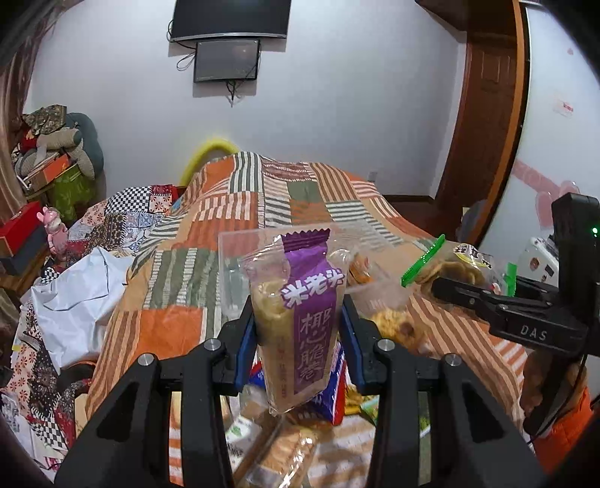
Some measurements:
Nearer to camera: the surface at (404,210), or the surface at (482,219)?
surface at (482,219)
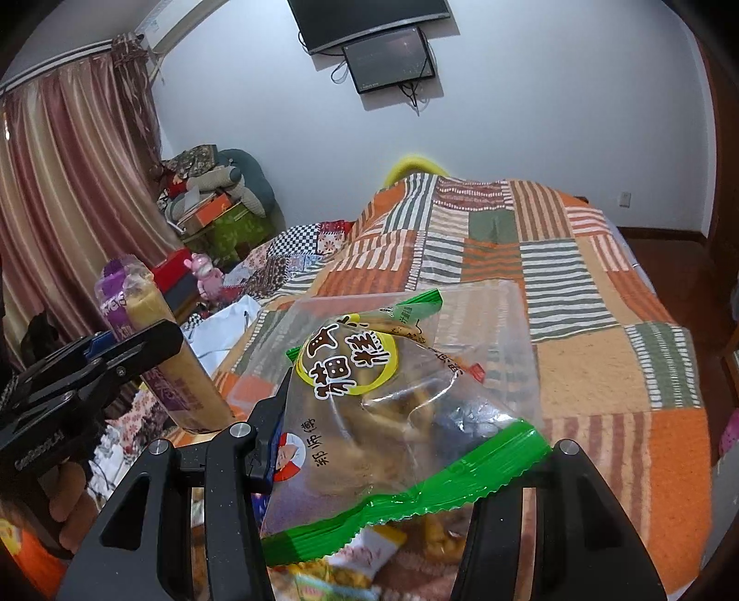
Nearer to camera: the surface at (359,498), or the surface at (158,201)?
surface at (359,498)
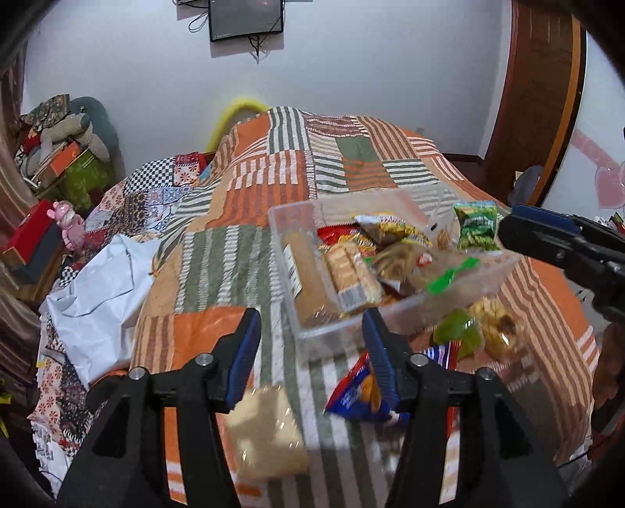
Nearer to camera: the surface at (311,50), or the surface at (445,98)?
surface at (311,50)
